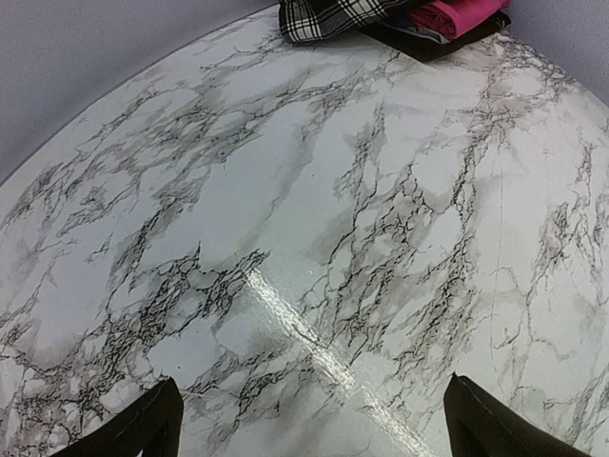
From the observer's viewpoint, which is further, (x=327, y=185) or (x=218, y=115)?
(x=218, y=115)

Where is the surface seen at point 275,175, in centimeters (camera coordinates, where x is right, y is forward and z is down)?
(-3.0, 27.4, -5.1)

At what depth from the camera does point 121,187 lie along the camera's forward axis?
0.273 metres

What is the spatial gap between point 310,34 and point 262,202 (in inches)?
8.79

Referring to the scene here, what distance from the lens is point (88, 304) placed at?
0.225 meters

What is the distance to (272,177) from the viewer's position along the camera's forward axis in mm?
273

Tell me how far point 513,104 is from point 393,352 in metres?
0.333

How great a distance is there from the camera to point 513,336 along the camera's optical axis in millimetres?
212

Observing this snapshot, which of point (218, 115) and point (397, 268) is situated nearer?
point (397, 268)

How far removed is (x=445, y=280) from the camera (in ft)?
0.765

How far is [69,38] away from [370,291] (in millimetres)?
436

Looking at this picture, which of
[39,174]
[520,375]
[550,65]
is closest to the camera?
[520,375]

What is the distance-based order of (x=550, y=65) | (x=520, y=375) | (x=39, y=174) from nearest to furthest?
1. (x=520, y=375)
2. (x=39, y=174)
3. (x=550, y=65)

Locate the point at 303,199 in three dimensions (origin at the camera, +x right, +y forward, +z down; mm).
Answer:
(-6, 264, -29)

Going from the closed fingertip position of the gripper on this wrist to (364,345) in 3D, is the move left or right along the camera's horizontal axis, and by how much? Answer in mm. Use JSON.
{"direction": "right", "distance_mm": 37}

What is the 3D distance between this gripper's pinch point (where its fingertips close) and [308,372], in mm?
121

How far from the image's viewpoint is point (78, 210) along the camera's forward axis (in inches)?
10.36

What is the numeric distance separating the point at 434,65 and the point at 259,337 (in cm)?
37.0

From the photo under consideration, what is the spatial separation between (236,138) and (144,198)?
104 mm

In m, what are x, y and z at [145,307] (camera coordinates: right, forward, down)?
(-0.130, 0.225, 0.057)

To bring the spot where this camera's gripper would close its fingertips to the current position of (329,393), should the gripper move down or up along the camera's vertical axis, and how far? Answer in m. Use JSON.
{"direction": "down", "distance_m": 0.055}

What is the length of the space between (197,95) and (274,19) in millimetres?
188

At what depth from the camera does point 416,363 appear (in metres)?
0.208

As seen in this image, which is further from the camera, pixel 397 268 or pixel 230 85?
pixel 230 85

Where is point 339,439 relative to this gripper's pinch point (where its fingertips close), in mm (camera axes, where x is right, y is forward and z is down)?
(18, 94, 85)

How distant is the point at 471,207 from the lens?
0.260 meters

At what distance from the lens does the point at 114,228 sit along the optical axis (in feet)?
0.835
